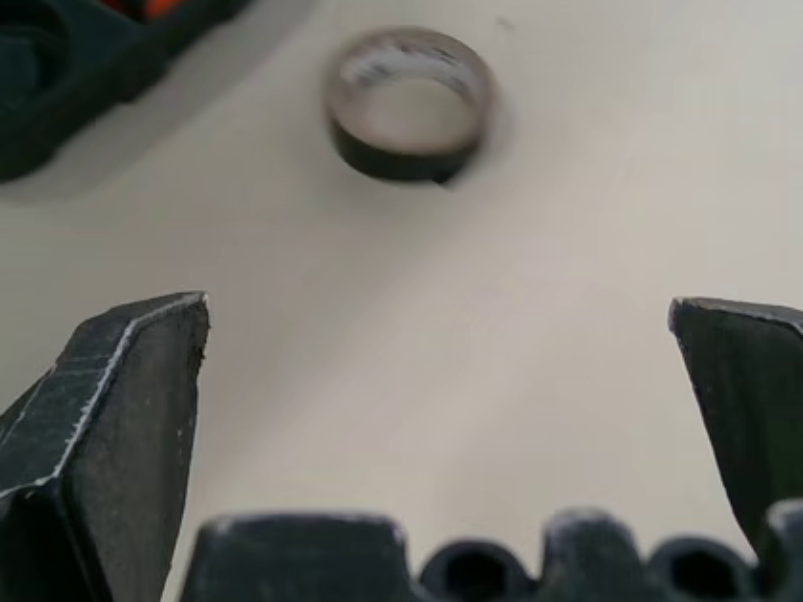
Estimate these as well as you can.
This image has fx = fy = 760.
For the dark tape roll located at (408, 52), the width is 53 millimeters.
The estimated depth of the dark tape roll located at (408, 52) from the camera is 253 millimeters.
